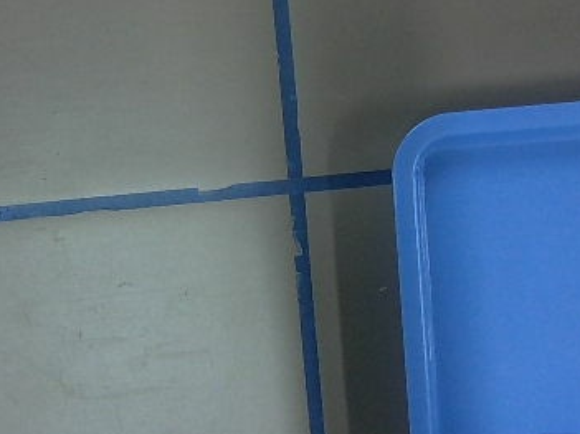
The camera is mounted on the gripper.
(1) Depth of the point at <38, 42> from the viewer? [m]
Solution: 0.476 meters.
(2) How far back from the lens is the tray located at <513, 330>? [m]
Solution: 0.521 meters.
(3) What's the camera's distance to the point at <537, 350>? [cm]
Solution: 52.4 centimeters.
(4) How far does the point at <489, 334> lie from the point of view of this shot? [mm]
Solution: 520 millimeters.
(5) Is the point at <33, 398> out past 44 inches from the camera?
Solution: No.
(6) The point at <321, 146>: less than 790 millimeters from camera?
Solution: Yes.
